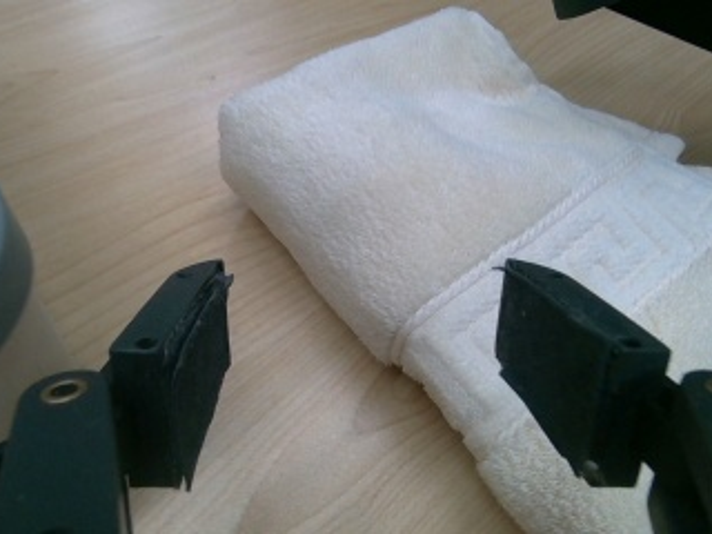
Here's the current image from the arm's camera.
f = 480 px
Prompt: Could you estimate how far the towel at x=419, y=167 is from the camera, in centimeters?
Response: 17.7 centimeters

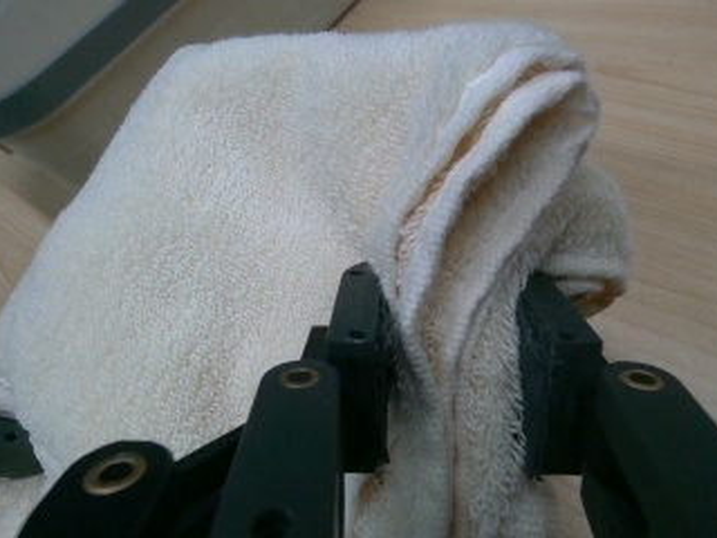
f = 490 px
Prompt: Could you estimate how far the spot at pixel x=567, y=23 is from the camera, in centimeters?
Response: 23.9 centimeters

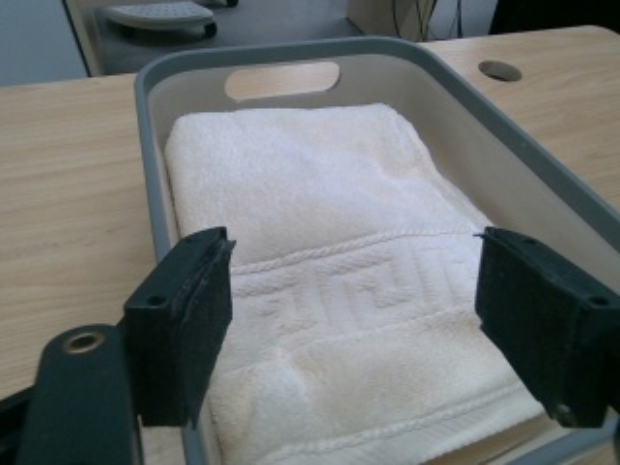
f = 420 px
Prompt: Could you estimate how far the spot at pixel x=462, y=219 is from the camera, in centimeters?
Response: 22.9 centimeters

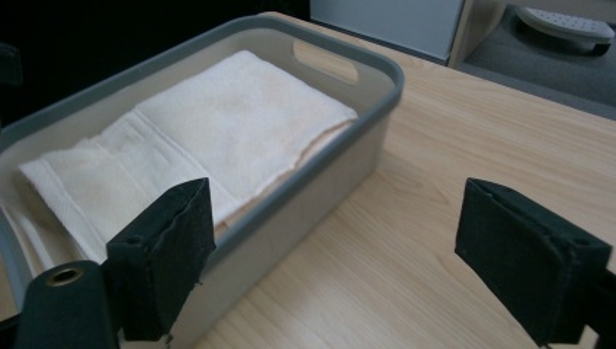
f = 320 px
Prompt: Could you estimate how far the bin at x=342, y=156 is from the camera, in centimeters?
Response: 20.6 centimeters

